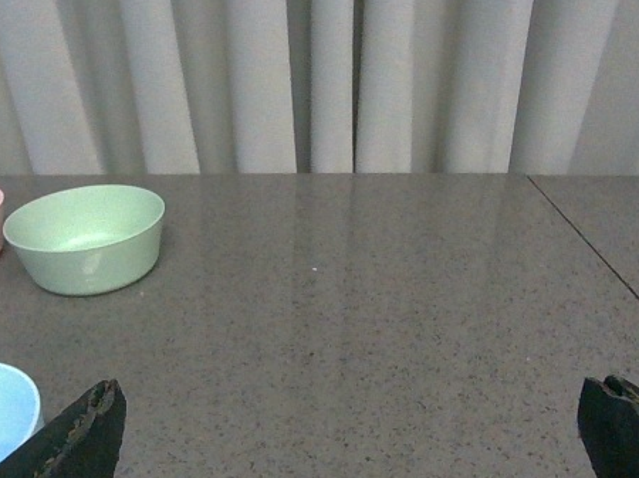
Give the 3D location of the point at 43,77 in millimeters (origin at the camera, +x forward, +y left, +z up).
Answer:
(595, 296, 173)

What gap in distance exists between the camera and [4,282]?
0.427 meters

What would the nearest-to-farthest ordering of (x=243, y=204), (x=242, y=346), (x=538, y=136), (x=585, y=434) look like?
(x=585, y=434) → (x=242, y=346) → (x=243, y=204) → (x=538, y=136)

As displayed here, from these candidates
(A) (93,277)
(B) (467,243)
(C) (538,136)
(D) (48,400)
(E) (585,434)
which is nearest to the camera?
(E) (585,434)

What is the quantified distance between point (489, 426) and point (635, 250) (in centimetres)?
27.5

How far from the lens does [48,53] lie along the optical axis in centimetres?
58.1

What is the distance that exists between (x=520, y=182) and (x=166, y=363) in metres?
0.447

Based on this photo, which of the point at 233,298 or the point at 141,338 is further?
the point at 233,298

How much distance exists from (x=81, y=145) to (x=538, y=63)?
1.678 feet

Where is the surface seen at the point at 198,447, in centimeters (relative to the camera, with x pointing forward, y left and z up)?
(29.0, 6.4, -11.0)

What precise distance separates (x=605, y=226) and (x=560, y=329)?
19.3 cm

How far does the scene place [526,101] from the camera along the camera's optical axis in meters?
0.644

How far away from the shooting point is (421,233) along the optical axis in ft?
1.709

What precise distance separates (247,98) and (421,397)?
15.90 inches

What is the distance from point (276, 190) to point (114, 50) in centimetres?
23.5

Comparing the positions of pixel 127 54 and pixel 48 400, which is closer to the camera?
pixel 48 400

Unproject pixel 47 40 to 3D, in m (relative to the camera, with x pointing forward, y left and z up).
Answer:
(0.575, 0.280, 0.205)

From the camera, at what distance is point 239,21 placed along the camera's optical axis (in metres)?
0.579

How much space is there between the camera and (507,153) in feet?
2.160

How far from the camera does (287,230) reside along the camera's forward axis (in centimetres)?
51.9

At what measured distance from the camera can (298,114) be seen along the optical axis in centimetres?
64.9

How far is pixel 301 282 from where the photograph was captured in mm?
438

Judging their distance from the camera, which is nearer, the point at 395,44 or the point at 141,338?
the point at 141,338
